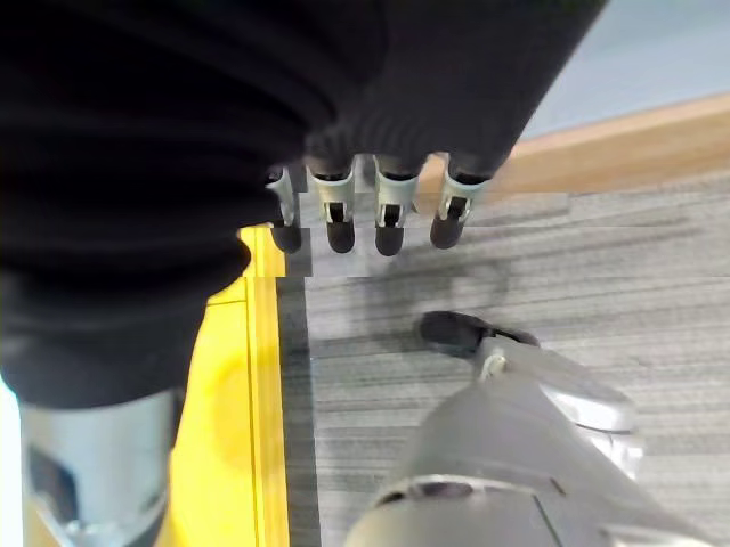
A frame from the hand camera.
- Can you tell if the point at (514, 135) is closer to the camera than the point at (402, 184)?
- Yes.
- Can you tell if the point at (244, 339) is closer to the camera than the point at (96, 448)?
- No.
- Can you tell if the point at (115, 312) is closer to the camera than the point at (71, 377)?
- Yes.
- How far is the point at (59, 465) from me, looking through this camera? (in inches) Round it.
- I'd estimate 4 inches.
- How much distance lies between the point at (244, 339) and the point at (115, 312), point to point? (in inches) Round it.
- 16 inches or so.
